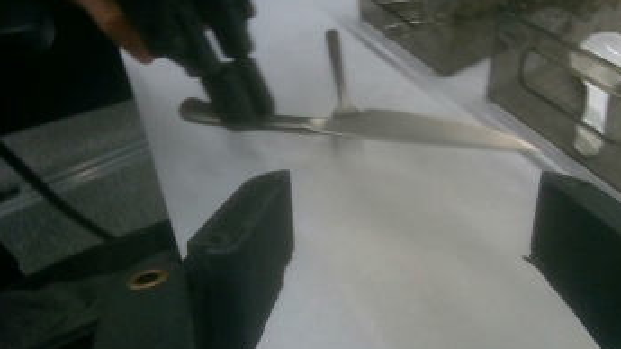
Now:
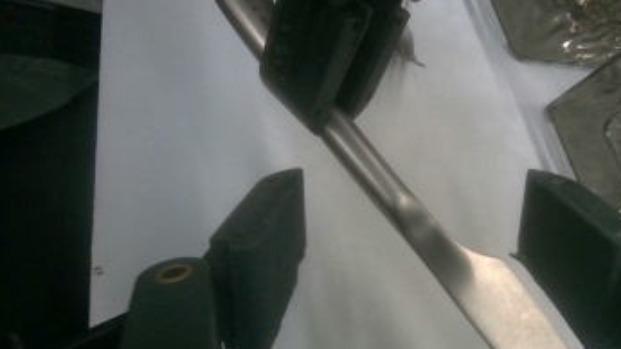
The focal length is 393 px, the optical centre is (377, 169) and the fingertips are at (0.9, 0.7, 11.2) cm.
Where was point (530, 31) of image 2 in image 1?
[441, 52]
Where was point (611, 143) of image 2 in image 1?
[535, 91]
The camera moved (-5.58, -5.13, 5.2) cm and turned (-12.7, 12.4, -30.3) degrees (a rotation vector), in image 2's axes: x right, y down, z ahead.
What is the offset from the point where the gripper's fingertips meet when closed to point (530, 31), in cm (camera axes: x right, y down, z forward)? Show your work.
Match in image 1: (441, 52)
Lens distortion: small
With the camera's turn undone = (441, 52) rotated by (12.7, -12.4, 30.3) degrees = (437, -12)
Parallax in x = 437 − 530 = -93 px
Pixels from centre = 437 − 377 = 60 px
Depth = (focal length × move right − pixels from centre × move ahead) ÷ parallax = (393 × (-5.58) − 60 × 5.2) ÷ (-93) = (-2192.94 − 312) ÷ (-93) = -2504.94 ÷ (-93) = 26.9 cm
Right of the camera = (x − centre x) × depth ÷ focal length = (530 − 377) × 26.9 ÷ 393 = 10.5 cm
Down from the camera = (y − centre y) × depth ÷ focal length = (31 − 169) × 26.9 ÷ 393 = -9.4 cm
From the fingertips = (right, down, depth) − fingertips = (10.5, -9.4, 26.9) − (0.9, 0.7, 11.2) = (9.6, -10.1, 15.7) cm
Between the fingers? no
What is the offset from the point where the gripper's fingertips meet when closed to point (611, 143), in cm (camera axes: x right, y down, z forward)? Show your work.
Match in image 1: (535, 91)
Lens distortion: small
With the camera's turn undone = (535, 91) rotated by (12.7, -12.4, 30.3) degrees = (490, 77)
Parallax in x = 490 − 611 = -121 px
Pixels from centre = 490 − 377 = 113 px
Depth = (focal length × move right − pixels from centre × move ahead) ÷ parallax = (393 × (-5.58) − 113 × 5.2) ÷ (-121) = (-2192.94 − 587.6) ÷ (-121) = -2780.54 ÷ (-121) = 23.0 cm
Right of the camera = (x − centre x) × depth ÷ focal length = (611 − 377) × 23.0 ÷ 393 = 13.7 cm
Down from the camera = (y − centre y) × depth ÷ focal length = (143 − 169) × 23.0 ÷ 393 = -1.5 cm
From the fingertips = (right, down, depth) − fingertips = (13.7, -1.5, 23.0) − (0.9, 0.7, 11.2) = (12.8, -2.2, 11.8) cm
Between the fingers? no
